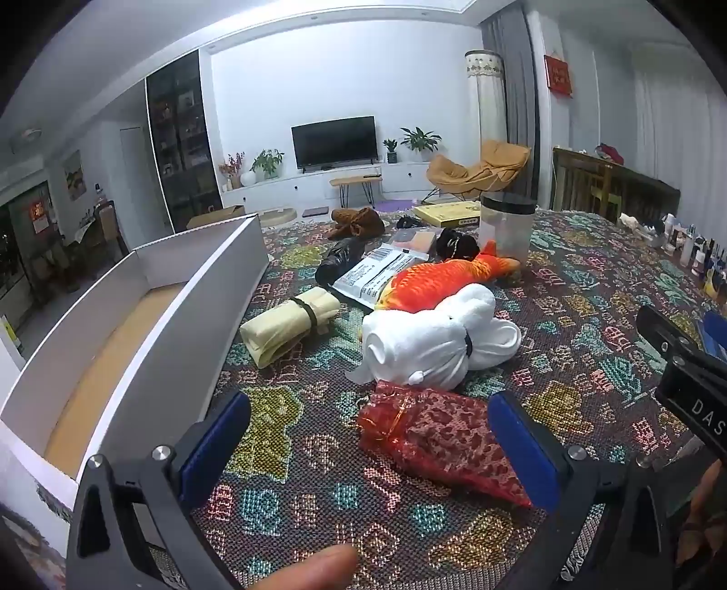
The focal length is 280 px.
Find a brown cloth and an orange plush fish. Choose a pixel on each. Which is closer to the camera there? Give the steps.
Brown cloth: pixel (364, 224), depth ≈ 51.3 cm
Orange plush fish: pixel (420, 287), depth ≈ 29.4 cm
Comparison: 29.4 < 51.3
Closer to the camera: orange plush fish
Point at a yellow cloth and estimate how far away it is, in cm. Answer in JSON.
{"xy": [278, 328], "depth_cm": 26.7}
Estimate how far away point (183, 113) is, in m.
1.981
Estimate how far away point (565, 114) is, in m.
1.542
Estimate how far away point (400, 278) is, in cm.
32.0
